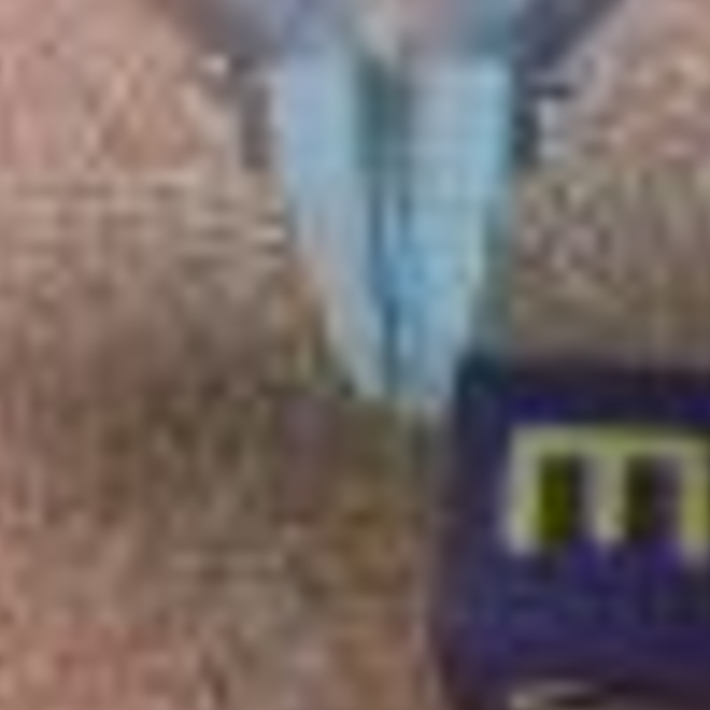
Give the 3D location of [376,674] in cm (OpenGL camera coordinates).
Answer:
(0.3, -3.9, -18.4)

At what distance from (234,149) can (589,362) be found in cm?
8.2

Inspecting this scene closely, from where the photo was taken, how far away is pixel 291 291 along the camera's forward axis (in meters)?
0.213

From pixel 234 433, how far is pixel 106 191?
0.047m

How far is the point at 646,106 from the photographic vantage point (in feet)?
0.721

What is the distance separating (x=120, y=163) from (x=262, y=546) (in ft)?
0.221

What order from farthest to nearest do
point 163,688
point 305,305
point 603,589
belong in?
1. point 305,305
2. point 163,688
3. point 603,589

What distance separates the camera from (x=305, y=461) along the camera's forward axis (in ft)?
0.655

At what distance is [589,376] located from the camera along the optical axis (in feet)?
0.536

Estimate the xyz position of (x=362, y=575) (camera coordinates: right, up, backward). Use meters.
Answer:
(0.001, -0.028, -0.191)

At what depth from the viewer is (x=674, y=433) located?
0.522 feet

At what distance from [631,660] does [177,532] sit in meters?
0.071

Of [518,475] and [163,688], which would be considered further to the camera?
[163,688]

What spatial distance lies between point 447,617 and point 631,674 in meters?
0.019

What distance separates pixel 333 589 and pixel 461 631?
4.1 centimetres

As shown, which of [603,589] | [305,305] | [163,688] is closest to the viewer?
[603,589]

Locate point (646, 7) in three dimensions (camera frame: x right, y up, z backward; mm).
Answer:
(45, 54, -229)

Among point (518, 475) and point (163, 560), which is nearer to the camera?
point (518, 475)

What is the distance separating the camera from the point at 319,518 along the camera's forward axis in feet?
0.641

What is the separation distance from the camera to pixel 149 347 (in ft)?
0.695

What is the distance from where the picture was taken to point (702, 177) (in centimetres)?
21.3

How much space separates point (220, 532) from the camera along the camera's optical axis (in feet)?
0.645

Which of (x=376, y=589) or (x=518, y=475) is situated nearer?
(x=518, y=475)
